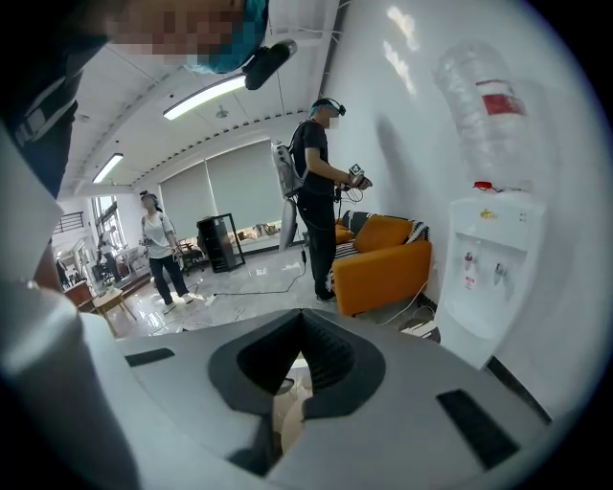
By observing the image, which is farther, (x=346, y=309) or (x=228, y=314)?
(x=228, y=314)

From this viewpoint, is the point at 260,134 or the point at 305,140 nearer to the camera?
the point at 305,140

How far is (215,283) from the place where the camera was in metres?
2.05

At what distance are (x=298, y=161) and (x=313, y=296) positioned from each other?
122.5cm

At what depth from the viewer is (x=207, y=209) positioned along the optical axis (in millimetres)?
3076

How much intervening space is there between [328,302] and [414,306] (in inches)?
28.96

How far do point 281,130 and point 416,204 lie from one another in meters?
3.04

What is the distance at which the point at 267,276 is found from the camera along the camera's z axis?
6.745 ft

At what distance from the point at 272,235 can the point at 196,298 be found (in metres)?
2.02

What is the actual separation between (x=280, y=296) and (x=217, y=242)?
5.540 ft

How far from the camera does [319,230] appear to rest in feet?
3.40

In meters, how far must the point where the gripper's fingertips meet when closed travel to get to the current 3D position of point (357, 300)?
0.88

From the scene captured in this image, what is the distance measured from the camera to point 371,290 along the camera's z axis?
834 millimetres

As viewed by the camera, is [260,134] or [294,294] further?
[260,134]

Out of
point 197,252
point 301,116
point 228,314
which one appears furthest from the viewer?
point 197,252

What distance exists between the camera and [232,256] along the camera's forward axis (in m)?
2.61

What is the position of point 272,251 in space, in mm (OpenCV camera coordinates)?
(-767, 261, 3265)

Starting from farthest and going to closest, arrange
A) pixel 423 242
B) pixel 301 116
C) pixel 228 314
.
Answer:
pixel 301 116 > pixel 228 314 > pixel 423 242

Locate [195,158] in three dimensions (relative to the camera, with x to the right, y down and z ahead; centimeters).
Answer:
(-263.0, -195.6, 268.3)

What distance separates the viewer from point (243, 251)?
10.911ft

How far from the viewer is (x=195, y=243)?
316.8 cm

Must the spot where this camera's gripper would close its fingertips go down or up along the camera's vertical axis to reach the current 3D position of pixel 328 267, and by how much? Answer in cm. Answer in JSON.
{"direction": "down", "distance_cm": 16.9}

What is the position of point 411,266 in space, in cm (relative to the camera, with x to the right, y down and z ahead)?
(68.9, 17.4, 81.0)

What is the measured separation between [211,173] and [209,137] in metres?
0.85

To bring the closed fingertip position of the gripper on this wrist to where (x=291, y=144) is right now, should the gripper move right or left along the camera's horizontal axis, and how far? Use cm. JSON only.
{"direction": "left", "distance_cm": 9.3}

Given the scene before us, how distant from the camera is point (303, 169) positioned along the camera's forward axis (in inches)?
36.06

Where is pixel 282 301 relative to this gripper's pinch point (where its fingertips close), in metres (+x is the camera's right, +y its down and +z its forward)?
(-0.237, 0.587, 1.298)
